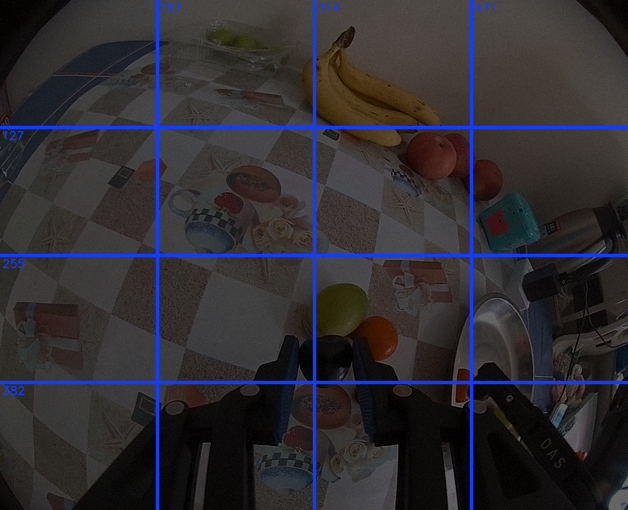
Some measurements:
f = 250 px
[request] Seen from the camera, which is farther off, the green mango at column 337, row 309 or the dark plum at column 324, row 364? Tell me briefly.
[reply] Probably the green mango.
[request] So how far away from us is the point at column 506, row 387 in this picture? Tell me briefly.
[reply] 108 mm.
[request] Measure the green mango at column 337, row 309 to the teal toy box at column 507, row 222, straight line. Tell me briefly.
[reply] They're about 334 mm apart.
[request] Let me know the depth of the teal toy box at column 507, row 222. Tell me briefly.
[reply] 308 mm, roughly.
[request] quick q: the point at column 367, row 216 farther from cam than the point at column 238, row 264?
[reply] Yes.
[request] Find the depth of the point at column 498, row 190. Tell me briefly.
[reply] Somewhere near 350 mm.
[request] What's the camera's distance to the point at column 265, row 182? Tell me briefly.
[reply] Maybe 229 mm.
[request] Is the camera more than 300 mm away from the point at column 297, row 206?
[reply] No.
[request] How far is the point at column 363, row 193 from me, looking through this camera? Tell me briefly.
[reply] I'd say 265 mm.
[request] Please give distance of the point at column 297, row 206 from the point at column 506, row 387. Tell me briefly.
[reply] It comes to 226 mm.
